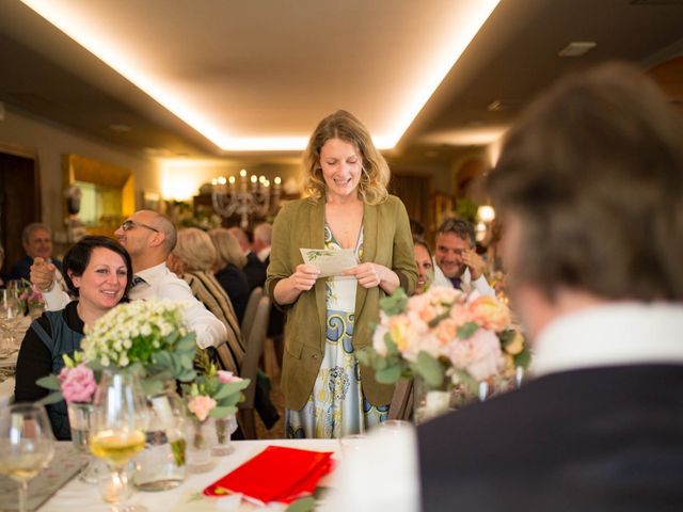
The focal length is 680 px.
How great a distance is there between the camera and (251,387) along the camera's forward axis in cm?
362

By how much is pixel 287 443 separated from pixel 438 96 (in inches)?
213

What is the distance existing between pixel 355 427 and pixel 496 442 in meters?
1.73

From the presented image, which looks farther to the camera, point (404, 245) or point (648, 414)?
point (404, 245)

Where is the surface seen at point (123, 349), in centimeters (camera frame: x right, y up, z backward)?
(-46, -20, -145)

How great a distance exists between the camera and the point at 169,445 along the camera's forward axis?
1509 millimetres

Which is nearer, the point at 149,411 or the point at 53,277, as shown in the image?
the point at 149,411

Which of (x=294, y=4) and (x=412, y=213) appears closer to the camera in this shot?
(x=294, y=4)

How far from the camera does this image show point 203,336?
2.52 meters

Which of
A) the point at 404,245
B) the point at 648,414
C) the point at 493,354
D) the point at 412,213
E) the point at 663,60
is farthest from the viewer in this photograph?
the point at 412,213

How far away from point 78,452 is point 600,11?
13.0ft

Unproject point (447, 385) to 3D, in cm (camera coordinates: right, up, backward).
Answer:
(21, -26, -138)

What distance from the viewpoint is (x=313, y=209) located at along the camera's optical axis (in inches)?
98.5

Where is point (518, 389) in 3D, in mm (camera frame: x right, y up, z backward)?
(186, -141, -718)

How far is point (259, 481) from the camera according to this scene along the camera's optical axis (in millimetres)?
1486

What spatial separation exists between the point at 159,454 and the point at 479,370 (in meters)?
0.73

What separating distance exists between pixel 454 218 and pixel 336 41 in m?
1.80

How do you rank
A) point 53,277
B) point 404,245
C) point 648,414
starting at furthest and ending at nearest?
point 53,277, point 404,245, point 648,414

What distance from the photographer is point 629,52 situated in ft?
17.6

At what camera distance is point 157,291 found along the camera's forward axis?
113 inches

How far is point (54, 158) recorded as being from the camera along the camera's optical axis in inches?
312

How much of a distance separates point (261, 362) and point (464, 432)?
17.8ft

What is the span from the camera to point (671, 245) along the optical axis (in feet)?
2.24
